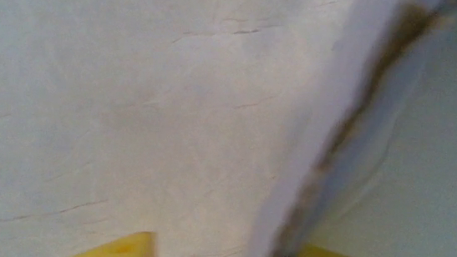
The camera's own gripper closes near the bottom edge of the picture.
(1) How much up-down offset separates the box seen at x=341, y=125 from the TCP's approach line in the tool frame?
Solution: 2.0 centimeters up.
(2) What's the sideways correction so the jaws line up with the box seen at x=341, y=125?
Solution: 5.1 centimeters to the right.
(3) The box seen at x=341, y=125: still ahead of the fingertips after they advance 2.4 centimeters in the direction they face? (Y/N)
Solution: Y.
